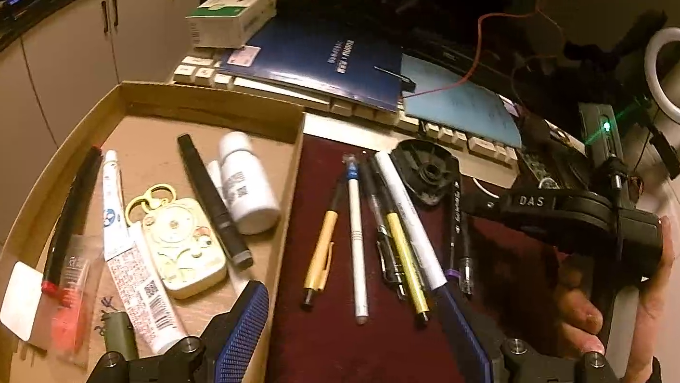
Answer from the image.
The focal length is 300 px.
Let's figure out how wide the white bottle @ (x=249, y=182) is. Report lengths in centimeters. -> 3.5 cm.
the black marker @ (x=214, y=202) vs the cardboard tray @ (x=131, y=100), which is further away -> The cardboard tray.
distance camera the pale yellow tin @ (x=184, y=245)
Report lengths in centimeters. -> 16.2 cm.
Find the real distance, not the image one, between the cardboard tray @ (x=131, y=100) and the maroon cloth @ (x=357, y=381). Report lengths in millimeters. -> 321 mm.
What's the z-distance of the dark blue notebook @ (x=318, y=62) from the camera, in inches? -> 11.6 in.
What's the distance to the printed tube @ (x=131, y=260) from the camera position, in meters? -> 0.149 m.
